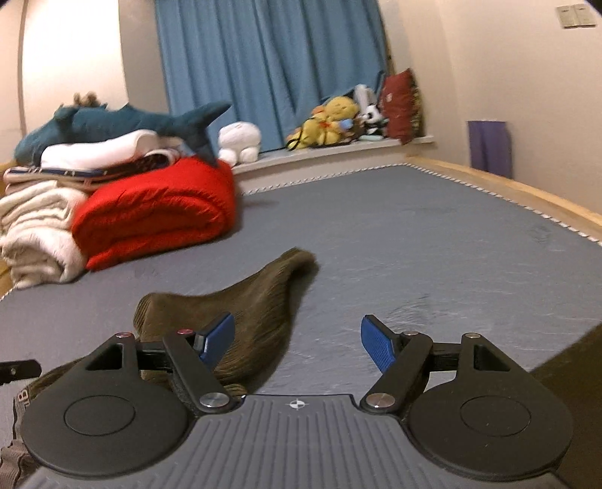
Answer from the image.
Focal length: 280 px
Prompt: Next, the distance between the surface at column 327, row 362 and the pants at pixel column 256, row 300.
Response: 5.6 inches

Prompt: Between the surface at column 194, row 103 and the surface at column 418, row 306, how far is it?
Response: 76.6 inches

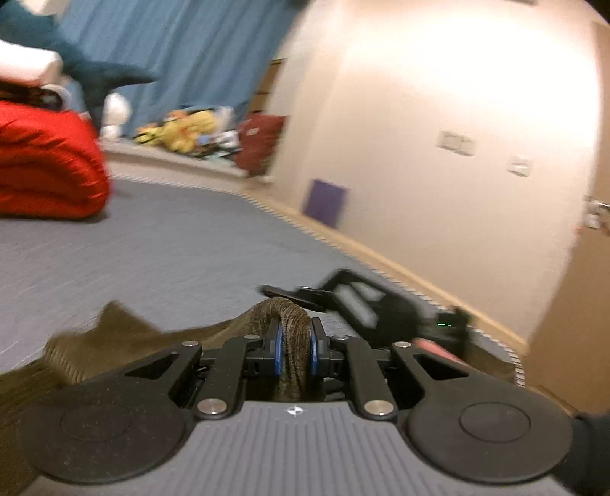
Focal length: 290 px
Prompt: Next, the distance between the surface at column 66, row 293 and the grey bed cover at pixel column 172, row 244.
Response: 12.9 inches

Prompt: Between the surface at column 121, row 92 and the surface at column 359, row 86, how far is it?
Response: 57.9 inches

